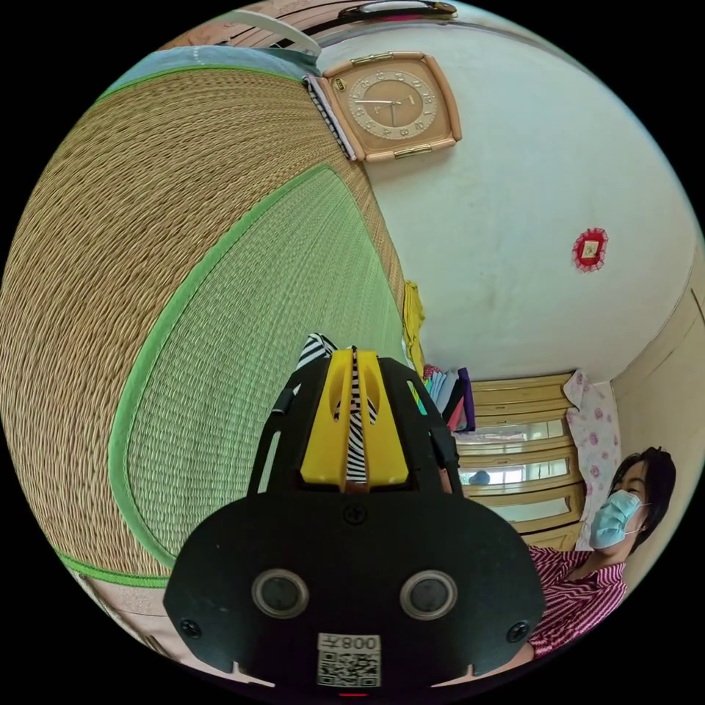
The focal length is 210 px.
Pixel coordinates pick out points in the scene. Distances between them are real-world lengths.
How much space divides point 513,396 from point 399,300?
213.3cm

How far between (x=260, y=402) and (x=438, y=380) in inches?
76.27

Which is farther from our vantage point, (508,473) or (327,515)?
(508,473)

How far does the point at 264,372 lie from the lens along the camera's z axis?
0.871ft

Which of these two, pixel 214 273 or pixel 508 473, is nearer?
pixel 214 273

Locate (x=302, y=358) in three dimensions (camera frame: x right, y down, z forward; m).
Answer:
(-0.092, -0.001, 0.341)

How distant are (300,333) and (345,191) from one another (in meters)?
0.555

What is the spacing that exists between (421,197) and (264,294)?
3.372ft

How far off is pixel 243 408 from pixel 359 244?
2.074 feet

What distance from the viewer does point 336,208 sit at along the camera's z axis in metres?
0.499

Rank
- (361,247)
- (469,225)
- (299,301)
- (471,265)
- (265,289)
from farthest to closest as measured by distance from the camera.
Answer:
(471,265) → (469,225) → (361,247) → (299,301) → (265,289)

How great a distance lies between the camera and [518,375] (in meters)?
2.216

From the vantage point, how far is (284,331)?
310mm

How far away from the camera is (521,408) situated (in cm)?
198.1

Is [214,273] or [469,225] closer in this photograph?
[214,273]

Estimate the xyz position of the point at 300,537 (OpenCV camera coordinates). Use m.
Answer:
(-0.015, 0.047, 0.040)

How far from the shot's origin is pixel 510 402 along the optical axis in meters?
2.095

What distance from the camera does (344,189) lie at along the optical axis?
54.5cm

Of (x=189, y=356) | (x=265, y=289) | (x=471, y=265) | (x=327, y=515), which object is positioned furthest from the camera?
(x=471, y=265)

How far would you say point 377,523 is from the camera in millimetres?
45

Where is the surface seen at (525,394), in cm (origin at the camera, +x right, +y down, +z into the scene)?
(211.7, 45.5, 204.1)

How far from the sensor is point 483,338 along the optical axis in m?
1.737

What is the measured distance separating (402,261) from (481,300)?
701 millimetres
